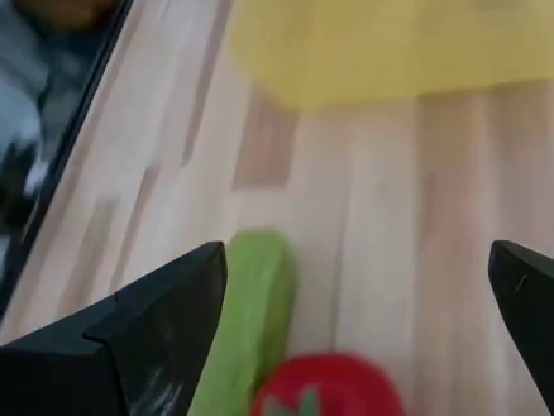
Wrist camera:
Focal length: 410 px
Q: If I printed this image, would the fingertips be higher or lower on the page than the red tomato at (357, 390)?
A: higher
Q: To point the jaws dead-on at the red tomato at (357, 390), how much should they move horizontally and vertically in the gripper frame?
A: right: 5 millimetres, down: 80 millimetres
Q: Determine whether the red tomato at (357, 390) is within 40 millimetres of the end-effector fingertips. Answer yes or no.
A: no
